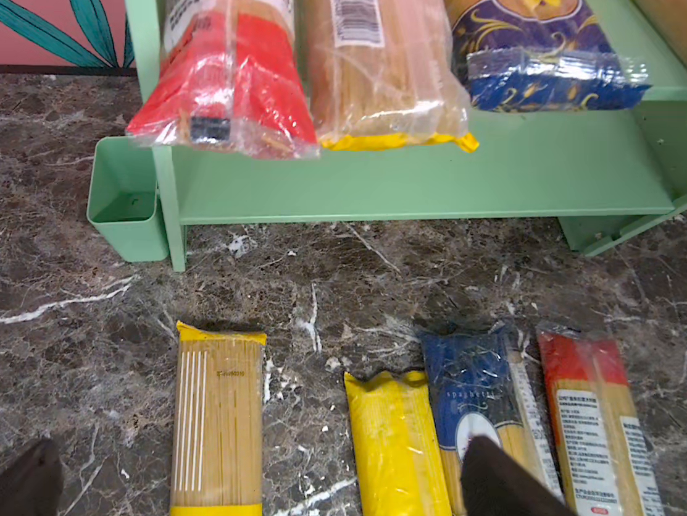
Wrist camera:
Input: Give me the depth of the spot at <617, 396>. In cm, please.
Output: 49.3 cm.
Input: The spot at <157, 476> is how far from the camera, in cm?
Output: 36.8 cm.
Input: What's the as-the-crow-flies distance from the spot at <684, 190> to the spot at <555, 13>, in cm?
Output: 33.6 cm.
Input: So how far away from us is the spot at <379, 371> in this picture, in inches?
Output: 18.3 in.
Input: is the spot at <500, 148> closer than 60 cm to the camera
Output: Yes.
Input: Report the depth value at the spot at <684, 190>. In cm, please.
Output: 48.0 cm.
